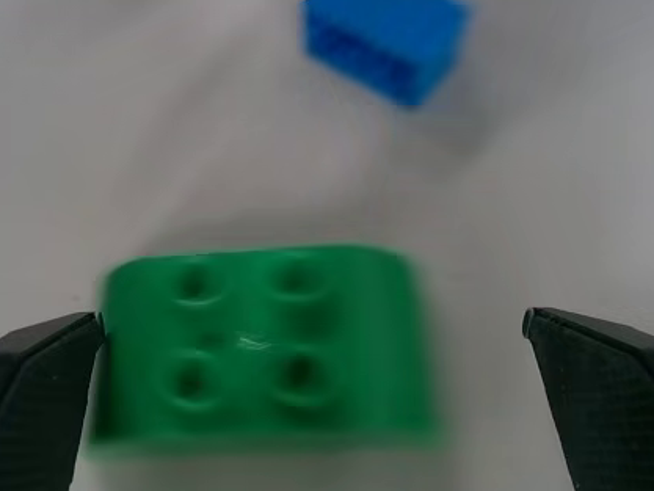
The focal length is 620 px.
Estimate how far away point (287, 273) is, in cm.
10.4
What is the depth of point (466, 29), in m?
0.14
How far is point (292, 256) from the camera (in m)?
0.11
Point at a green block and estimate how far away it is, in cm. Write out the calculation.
Position in the image: (267, 347)
Edge pixels: (104, 352), (427, 343)
Size in the image = √((427 - 104)² + (352 - 343)²) = 323 px
Actual size ≈ 5.4 cm
Distance from the camera = focal length · actual size / size in the image = 620 · 5.4 / 323 = 10.4 cm
